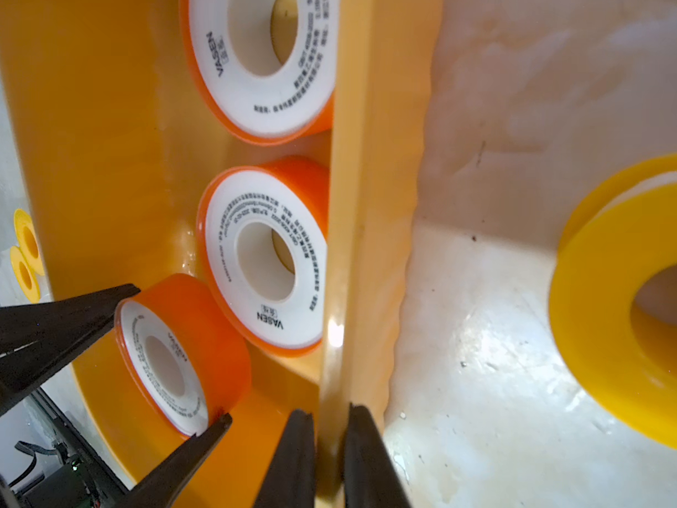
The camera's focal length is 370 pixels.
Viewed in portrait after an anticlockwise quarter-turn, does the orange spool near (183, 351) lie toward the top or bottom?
bottom

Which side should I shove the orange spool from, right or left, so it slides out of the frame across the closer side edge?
right

